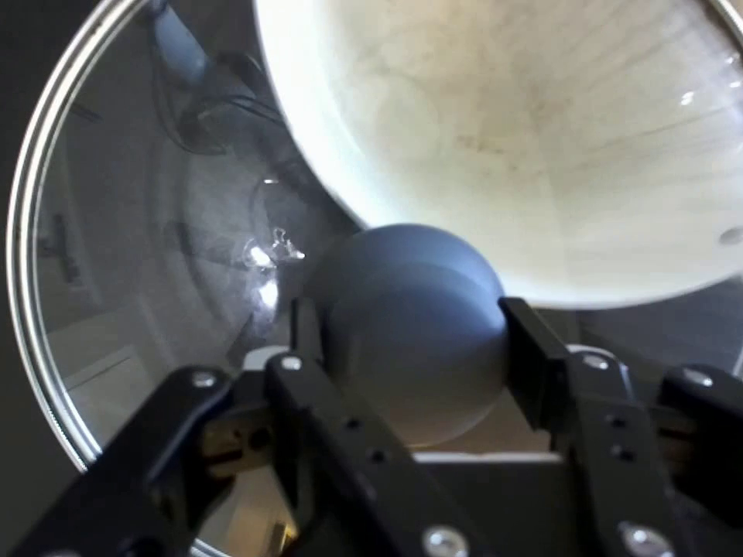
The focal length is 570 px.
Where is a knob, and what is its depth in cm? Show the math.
Location: (416, 333)
Edges: (389, 227), (438, 443)
Size in the image = sqrt((438 - 389)**2 + (443 - 227)**2) = 221 px
Actual size ~ 6.4 cm
Depth = focal length * actual size / size in the image = 570 * 6.4 / 221 = 16.5 cm
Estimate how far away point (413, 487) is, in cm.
7.8
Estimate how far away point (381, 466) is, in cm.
8.5
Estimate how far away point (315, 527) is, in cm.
8.3
